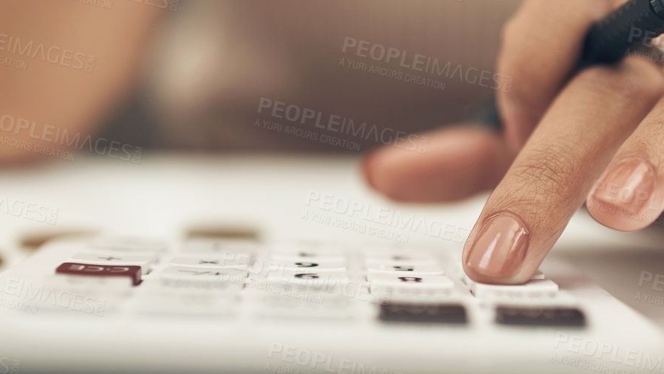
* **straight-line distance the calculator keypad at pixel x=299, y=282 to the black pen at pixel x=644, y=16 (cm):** 11.2
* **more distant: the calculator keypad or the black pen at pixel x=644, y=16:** black pen
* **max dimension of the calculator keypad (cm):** 11.6
